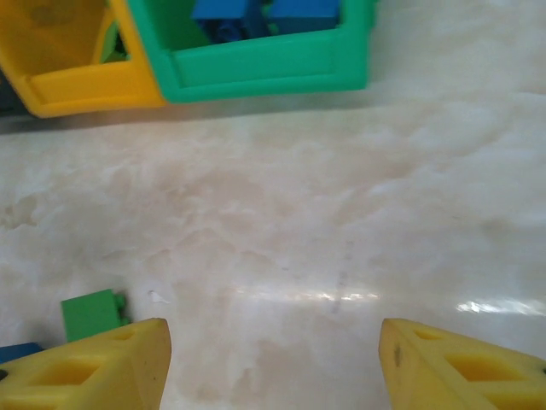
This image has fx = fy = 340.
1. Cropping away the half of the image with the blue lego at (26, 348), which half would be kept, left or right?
right
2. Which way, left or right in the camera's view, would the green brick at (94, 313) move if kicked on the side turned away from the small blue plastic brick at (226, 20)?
right
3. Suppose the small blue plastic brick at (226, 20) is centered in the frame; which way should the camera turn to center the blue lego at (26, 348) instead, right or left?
left
